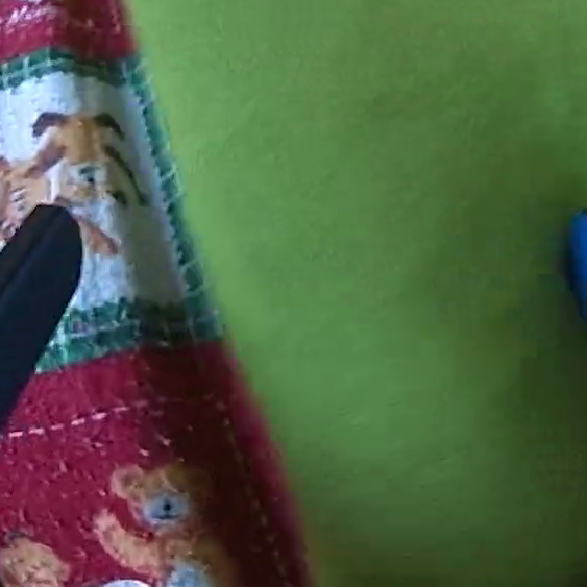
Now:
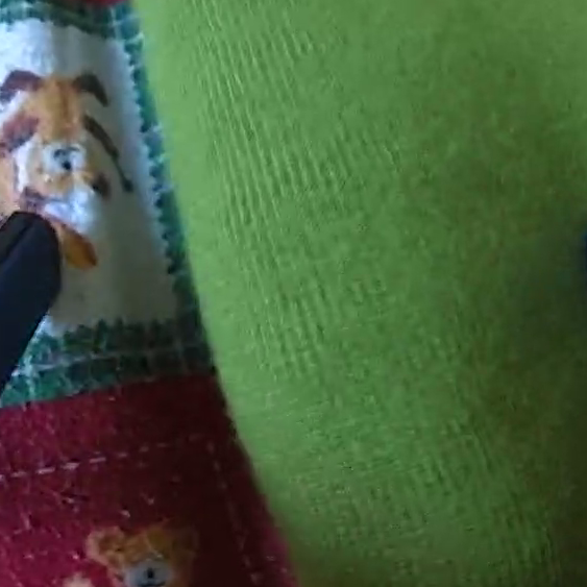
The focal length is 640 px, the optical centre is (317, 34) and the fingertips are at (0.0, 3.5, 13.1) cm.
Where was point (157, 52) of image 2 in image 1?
[162, 93]
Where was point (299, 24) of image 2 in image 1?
[283, 63]
